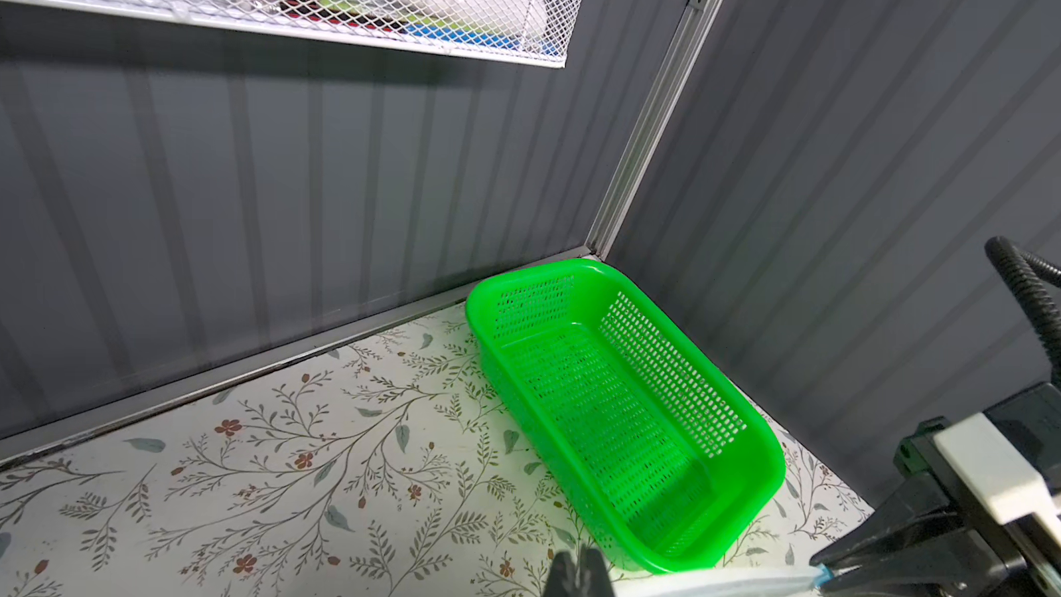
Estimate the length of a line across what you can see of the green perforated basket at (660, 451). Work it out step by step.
Actual size ~ 37.6 cm
Edges: (538, 266), (726, 550)
Size in pixels = sqrt((726 - 538)**2 + (550 - 266)**2) = 341 px
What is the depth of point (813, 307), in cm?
68.8
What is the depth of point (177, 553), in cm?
34.9
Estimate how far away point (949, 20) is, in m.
0.506
